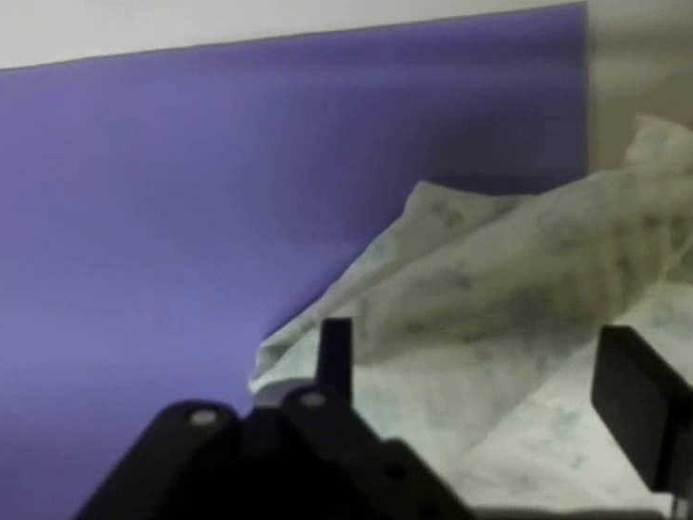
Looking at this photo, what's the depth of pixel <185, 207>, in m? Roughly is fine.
Approx. 0.21m.

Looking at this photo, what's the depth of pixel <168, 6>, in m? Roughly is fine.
Approx. 0.19m.

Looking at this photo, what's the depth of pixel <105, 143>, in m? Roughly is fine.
Approx. 0.20m.

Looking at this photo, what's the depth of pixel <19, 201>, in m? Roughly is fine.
Approx. 0.21m.

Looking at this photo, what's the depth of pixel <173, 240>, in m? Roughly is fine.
Approx. 0.21m.

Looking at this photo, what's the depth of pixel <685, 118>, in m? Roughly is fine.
Approx. 0.20m.

